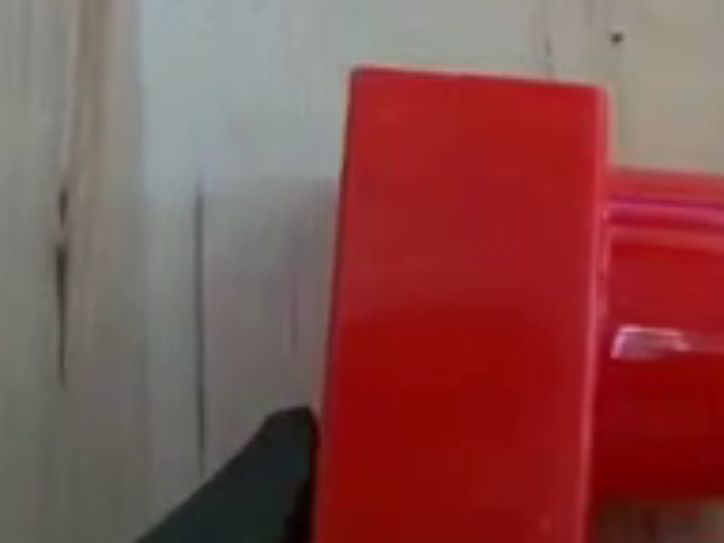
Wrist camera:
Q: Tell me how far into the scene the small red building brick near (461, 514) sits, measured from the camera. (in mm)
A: I'd say 77 mm.
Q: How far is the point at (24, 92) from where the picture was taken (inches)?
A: I'd estimate 4.4 in.
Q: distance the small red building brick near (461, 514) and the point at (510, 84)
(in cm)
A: Roughly 2.9 cm in a straight line.
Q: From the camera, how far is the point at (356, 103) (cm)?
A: 8.4 cm.
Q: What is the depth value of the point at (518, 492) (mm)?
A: I'd estimate 78 mm.
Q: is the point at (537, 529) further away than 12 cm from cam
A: no
